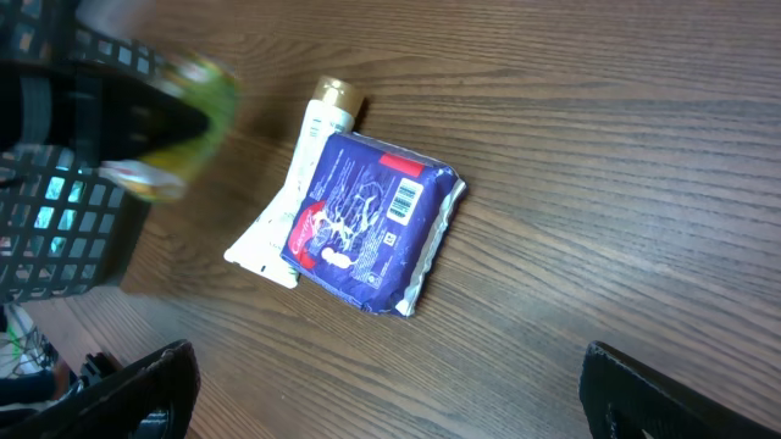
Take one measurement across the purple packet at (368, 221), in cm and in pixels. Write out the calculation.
Real size ~ 12.1 cm
Edge pixels: (306, 196), (436, 250)
Apparent size = sqrt((436 - 306)**2 + (250 - 196)**2) = 141 px
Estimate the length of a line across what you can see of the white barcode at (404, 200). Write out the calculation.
Real size ~ 3.2 cm
Edge pixels: (395, 221), (413, 182)
Apparent size = sqrt((413 - 395)**2 + (221 - 182)**2) = 43 px
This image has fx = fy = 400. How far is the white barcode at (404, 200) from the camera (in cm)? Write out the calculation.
Depth = focal length * real size / apparent size = 400 * 3.2 / 43 = 29.8 cm
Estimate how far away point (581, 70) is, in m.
0.310
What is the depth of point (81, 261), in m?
0.509
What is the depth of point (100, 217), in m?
0.506
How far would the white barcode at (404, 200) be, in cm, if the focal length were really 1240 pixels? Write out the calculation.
Depth = focal length * real size / apparent size = 1240 * 3.2 / 43 = 92.3 cm
